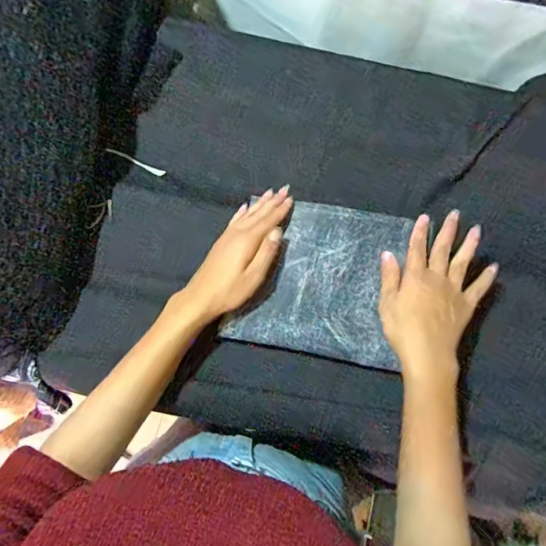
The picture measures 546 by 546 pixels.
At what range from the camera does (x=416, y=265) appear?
1.449 feet

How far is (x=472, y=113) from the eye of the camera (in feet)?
1.743

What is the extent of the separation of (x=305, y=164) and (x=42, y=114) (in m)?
0.297

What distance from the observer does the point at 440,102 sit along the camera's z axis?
1.760 ft

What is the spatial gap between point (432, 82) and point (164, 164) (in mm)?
340

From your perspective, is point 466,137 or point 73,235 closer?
point 73,235

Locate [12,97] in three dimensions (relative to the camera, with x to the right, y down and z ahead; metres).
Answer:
(-0.262, -0.177, 0.446)

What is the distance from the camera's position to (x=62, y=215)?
475 mm

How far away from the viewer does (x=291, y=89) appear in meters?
0.562

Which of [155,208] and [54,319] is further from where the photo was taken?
[155,208]

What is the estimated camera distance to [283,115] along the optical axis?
56.0 cm

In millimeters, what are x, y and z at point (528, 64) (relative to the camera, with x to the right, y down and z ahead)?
(413, -337, 716)

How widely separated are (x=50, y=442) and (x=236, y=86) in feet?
1.469

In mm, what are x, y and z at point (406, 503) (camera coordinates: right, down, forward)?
(115, 198, 380)

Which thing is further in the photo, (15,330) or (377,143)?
(377,143)

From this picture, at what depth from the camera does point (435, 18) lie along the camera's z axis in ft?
2.225

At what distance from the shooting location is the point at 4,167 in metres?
0.441

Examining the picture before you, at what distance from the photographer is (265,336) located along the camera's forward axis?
1.476 ft

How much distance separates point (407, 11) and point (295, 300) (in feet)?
1.701

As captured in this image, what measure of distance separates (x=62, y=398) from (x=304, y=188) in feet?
1.213

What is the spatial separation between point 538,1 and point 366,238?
46.9 cm
